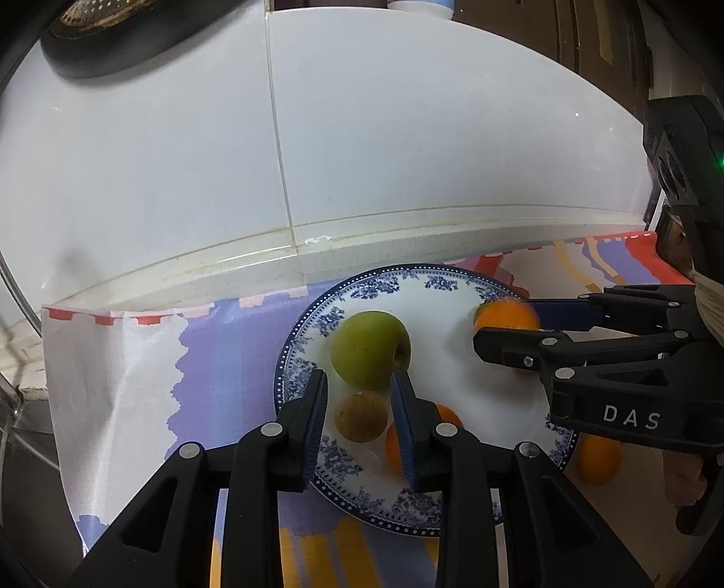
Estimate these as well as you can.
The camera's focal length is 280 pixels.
1. How much distance separates the camera from the small brown fruit at <361, 415>, in millimetres? Return JSON.
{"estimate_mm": 139}
2. Is the point at <227, 343> farther from the camera than the point at <546, 197>? Return JSON.
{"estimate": false}
3. Which is nearer to us in this shot, the point at <291, 500> or the point at <189, 482>? Return JSON.
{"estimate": "point at <189, 482>"}
4. Looking at this photo, is the point at <347, 368> or the point at <186, 249> farther from where the picture was taken? Return JSON.
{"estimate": "point at <186, 249>"}
